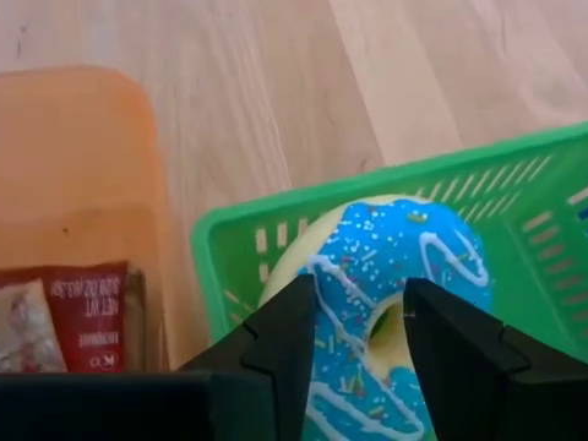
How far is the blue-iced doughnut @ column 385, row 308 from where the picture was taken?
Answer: Roughly 104 millimetres.
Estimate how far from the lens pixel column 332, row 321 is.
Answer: Estimated at 102 millimetres.
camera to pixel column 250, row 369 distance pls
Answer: Looks like 59 millimetres.
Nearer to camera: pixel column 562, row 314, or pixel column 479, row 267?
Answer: pixel column 479, row 267
